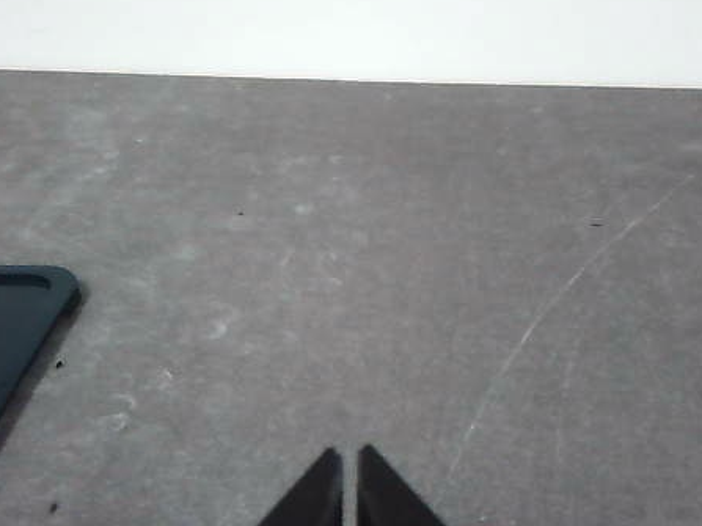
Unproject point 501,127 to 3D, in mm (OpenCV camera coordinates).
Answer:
(122, -109, 580)

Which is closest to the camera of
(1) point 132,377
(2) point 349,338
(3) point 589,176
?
(1) point 132,377

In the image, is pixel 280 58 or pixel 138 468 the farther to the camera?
pixel 280 58

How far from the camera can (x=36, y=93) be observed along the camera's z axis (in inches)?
24.56

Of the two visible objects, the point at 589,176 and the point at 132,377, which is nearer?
the point at 132,377

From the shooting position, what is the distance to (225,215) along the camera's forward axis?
44.1 cm

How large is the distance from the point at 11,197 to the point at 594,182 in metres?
0.39

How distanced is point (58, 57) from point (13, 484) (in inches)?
20.41

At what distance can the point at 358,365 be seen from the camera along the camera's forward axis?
1.054 feet

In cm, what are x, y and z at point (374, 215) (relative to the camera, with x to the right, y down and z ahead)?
(1.5, -2.9, 44.5)

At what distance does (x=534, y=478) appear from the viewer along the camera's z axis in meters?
0.27

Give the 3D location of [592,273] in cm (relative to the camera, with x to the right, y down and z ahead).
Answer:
(13.3, 0.6, 39.2)

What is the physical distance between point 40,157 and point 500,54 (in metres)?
0.40

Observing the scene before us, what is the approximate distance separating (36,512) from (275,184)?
279 millimetres

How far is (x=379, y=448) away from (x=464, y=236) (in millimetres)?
182

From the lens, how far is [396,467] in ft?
0.89

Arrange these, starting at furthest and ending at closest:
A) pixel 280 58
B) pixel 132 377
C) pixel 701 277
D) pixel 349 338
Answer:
1. pixel 280 58
2. pixel 701 277
3. pixel 349 338
4. pixel 132 377

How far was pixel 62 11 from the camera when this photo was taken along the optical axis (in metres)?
0.65

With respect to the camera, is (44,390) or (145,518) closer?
(145,518)

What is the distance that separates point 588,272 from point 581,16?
340mm

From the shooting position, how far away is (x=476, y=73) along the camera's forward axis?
66.8 cm

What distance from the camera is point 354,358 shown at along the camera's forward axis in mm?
326

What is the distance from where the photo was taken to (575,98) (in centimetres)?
64.7
